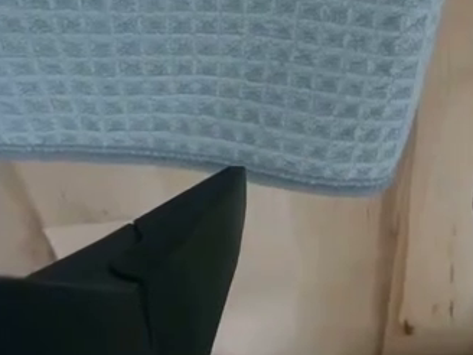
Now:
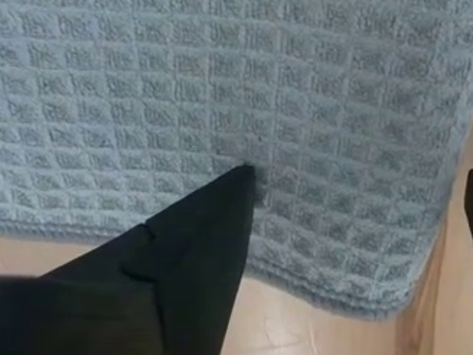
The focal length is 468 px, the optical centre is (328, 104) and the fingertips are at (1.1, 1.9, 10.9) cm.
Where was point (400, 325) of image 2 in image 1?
[381, 210]
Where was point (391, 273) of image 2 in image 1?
[371, 154]
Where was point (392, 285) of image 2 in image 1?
[372, 165]
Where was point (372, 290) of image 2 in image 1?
[354, 171]
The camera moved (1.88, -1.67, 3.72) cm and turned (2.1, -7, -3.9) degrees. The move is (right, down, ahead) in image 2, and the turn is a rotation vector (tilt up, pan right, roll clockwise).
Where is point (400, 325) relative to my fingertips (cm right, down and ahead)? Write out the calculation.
In image 1: (381, 210)
Lens distortion: small
Without the rotation = (381, 210) rotated by (-2.1, 7, 3.9) degrees = (433, 236)
Shift in y = 236 − 325 = -89 px
Pixels from centre = 236 − 104 = 132 px
Depth = (focal length × move down − pixels from centre × move ahead) ÷ shift = (468 × (-1.67) − 132 × 3.72) ÷ (-89) = (-781.56 − 491.04) ÷ (-89) = -1272.6 ÷ (-89) = 14.3 cm
Right of the camera = (x − centre x) × depth ÷ focal length = (400 − 328) × 14.3 ÷ 468 = 2.2 cm
Down from the camera = (y − centre y) × depth ÷ focal length = (325 − 104) × 14.3 ÷ 468 = 6.8 cm
From the fingertips = (right, down, depth) − fingertips = (2.2, 6.8, 14.3) − (1.1, 1.9, 10.9) = (1.1, 4.9, 3.4) cm
Would closing now pinch that exact spot? no
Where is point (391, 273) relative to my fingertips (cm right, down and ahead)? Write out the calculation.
In image 1: (371, 154)
Lens distortion: small
Without the rotation = (371, 154) rotated by (-2.1, 7, 3.9) degrees = (426, 177)
Shift in y = 177 − 273 = -96 px
Pixels from centre = 177 − 104 = 73 px
Depth = (focal length × move down − pixels from centre × move ahead) ÷ shift = (468 × (-1.67) − 73 × 3.72) ÷ (-96) = (-781.56 − 271.56) ÷ (-96) = -1053.12 ÷ (-96) = 11.0 cm
Right of the camera = (x − centre x) × depth ÷ focal length = (391 − 328) × 11.0 ÷ 468 = 1.5 cm
Down from the camera = (y − centre y) × depth ÷ focal length = (273 − 104) × 11.0 ÷ 468 = 4.0 cm
From the fingertips = (right, down, depth) − fingertips = (1.5, 4.0, 11.0) − (1.1, 1.9, 10.9) = (0.4, 2.1, 0.1) cm
Would closing now pinch that exact spot? no
